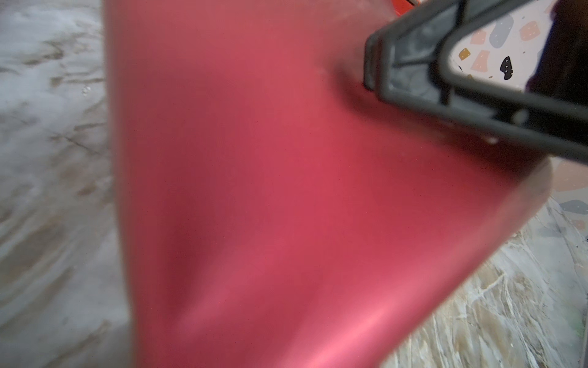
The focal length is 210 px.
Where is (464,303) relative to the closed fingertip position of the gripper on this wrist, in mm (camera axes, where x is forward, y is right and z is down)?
(71, 142, 31)

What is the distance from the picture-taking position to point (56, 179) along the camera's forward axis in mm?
86

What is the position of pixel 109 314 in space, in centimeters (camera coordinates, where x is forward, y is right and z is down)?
(7.7, -6.8, 4.2)

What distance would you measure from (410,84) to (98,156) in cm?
12.7

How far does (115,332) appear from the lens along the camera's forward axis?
76 mm

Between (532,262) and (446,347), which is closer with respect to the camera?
(446,347)

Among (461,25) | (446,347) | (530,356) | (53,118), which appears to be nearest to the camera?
(461,25)

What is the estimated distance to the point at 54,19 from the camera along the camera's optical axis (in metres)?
0.111

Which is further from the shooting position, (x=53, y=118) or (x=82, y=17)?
(x=82, y=17)

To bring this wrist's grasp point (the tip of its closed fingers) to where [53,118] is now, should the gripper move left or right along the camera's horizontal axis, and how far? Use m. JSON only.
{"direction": "left", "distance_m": 0.107}

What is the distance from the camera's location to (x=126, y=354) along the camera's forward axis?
0.246 ft

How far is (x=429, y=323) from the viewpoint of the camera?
142mm

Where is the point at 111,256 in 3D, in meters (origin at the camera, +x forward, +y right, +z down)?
(0.084, -0.073, 0.023)

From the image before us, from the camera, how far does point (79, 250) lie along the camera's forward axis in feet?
0.264

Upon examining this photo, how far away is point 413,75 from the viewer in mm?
49

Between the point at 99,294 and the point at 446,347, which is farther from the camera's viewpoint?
the point at 446,347

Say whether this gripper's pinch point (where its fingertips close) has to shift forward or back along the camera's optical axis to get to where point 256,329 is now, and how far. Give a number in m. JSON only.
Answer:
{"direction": "back", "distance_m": 0.057}

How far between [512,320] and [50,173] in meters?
0.336

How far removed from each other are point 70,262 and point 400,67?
0.125 meters

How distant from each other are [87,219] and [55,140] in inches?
1.50

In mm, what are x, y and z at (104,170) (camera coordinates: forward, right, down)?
(94, -85, -10)

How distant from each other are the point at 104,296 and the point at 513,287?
12.81 inches

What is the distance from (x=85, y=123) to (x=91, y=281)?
0.229ft

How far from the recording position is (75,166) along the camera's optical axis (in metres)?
0.090

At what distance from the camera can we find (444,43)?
4.4cm

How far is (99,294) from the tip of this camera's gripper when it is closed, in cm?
7.5

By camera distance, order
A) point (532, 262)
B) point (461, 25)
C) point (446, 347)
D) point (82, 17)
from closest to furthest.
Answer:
point (461, 25), point (82, 17), point (446, 347), point (532, 262)
